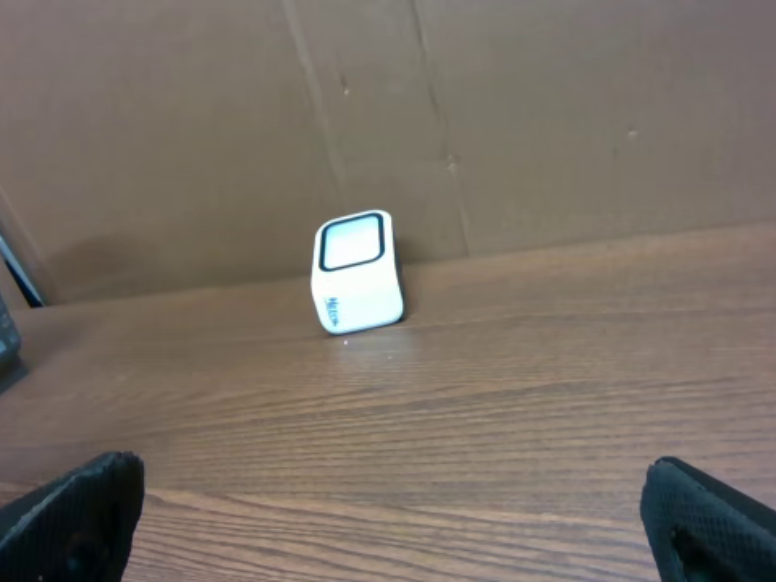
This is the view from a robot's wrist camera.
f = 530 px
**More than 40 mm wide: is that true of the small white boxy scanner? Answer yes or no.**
Yes.

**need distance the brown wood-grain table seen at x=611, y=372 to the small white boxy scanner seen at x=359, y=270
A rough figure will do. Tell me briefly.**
approx 257 mm

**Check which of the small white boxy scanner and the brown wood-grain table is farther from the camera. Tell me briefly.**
It's the small white boxy scanner.

